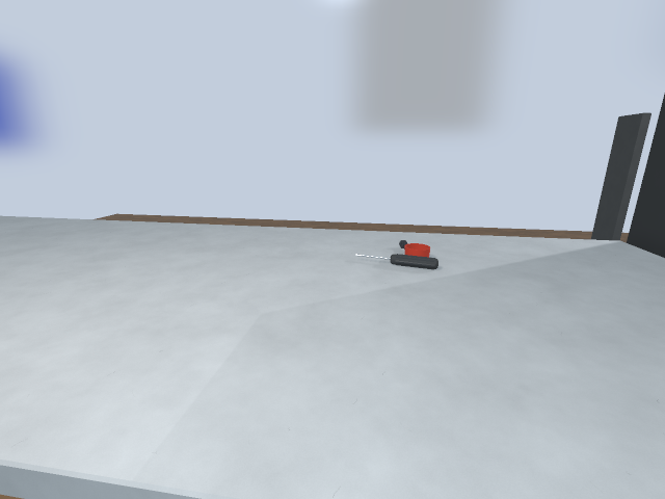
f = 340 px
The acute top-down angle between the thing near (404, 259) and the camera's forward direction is 69 deg.
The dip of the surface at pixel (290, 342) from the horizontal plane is 0 deg.
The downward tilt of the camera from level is 16 deg.
